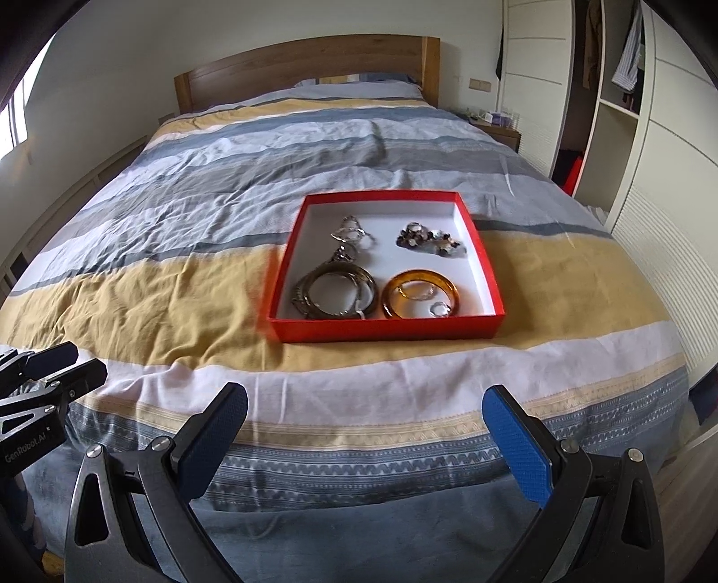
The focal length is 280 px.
How far does pixel x=522, y=510 lie from the point of view of this shot? Pixel x=522, y=510 sits about 4.8 in away.
Is the distance from the camera to pixel x=339, y=123 greater than the distance to pixel x=508, y=251? Yes.
Please estimate how far pixel x=335, y=428 lies from pixel x=512, y=310. Straight line: 7.8 in.
Depth to pixel x=335, y=428, please. Approximately 7.3 in.
Between pixel x=379, y=368 and pixel x=512, y=310, which is at greater depth? My answer is pixel x=512, y=310.
Could you check if pixel x=548, y=291 is closer to the camera than 20 in? Yes.
What's the spatial distance between pixel x=508, y=251 and pixel x=548, y=291? Close to 2.8 in.
How much distance lies between pixel x=522, y=510 and pixel x=379, y=368, point to point? About 6.0 in.
